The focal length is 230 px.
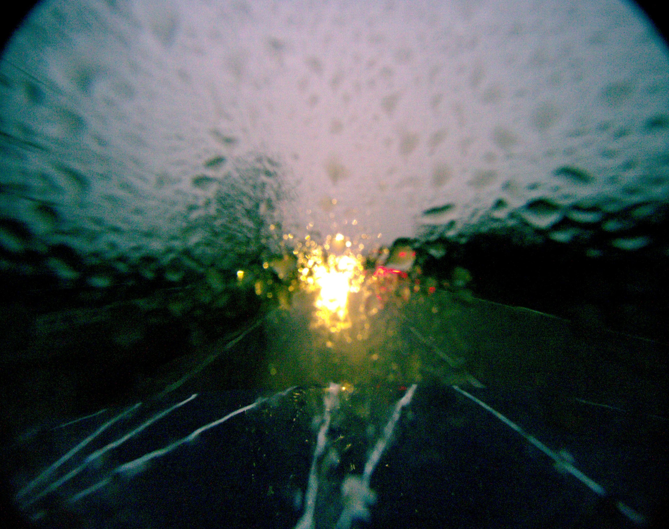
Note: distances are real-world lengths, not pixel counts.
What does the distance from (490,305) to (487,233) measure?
1067cm

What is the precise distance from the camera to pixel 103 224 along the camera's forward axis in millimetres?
7353

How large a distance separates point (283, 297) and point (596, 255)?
1374 centimetres

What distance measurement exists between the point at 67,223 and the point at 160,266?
4.45 meters

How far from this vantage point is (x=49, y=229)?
531cm

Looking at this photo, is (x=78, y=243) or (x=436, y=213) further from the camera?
(x=436, y=213)

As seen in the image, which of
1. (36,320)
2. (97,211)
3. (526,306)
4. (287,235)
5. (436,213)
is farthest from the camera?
(287,235)

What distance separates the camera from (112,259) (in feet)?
28.8

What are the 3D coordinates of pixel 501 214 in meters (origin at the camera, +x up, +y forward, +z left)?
(3.58, 15.98, -11.29)

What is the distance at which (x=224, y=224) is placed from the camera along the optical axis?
15.4 meters

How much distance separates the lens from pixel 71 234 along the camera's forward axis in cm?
572

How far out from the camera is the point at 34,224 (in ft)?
16.0

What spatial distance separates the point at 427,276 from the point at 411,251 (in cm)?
1166

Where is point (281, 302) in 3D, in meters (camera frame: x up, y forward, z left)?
(-1.68, 11.33, 2.60)

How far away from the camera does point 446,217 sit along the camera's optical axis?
32905 millimetres

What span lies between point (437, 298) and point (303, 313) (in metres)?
6.26

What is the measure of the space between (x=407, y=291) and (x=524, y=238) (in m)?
7.90

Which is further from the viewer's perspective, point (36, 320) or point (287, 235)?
point (287, 235)

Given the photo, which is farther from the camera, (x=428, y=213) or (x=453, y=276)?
(x=428, y=213)

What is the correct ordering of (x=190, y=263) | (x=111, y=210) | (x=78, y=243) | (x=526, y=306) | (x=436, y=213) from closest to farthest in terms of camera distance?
(x=78, y=243), (x=111, y=210), (x=526, y=306), (x=190, y=263), (x=436, y=213)

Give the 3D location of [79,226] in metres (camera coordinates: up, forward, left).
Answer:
(1.20, 7.01, 7.66)

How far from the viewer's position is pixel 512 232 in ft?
46.0

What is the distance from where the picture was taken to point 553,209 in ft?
37.5
